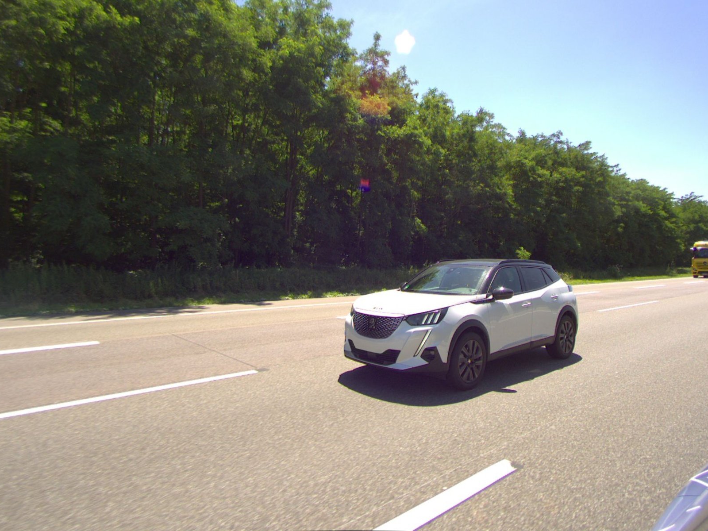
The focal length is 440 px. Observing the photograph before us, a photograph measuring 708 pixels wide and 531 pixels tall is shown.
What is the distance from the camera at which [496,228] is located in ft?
125

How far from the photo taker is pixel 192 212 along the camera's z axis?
18991mm

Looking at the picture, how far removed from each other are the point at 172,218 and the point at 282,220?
32.9ft

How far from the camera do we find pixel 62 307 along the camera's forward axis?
1331 centimetres

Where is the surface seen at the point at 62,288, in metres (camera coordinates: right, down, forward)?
(-10.07, 0.77, 15.14)

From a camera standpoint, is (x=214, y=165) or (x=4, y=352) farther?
(x=214, y=165)

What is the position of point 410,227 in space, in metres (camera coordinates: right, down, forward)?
(4.23, -2.74, 32.66)

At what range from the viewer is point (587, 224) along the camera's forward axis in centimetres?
5106

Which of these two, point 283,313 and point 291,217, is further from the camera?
point 291,217

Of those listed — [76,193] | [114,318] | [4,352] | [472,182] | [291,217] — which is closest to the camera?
[4,352]

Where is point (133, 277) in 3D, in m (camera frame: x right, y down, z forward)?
(-8.36, 0.45, 16.67)

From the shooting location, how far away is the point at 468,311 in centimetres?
533

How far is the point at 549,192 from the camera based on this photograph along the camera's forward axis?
1715 inches

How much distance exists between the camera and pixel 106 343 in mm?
8069

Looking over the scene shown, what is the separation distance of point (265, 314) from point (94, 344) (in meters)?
4.98

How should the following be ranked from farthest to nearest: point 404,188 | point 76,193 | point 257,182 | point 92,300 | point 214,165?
point 404,188 → point 214,165 → point 257,182 → point 76,193 → point 92,300

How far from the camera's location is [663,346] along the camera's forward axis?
767cm

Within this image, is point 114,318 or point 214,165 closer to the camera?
point 114,318

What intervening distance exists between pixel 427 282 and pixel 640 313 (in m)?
9.08

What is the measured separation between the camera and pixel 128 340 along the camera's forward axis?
27.4ft

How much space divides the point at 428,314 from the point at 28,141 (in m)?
16.7

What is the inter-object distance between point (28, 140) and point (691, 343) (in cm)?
1996

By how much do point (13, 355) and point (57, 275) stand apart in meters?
9.52
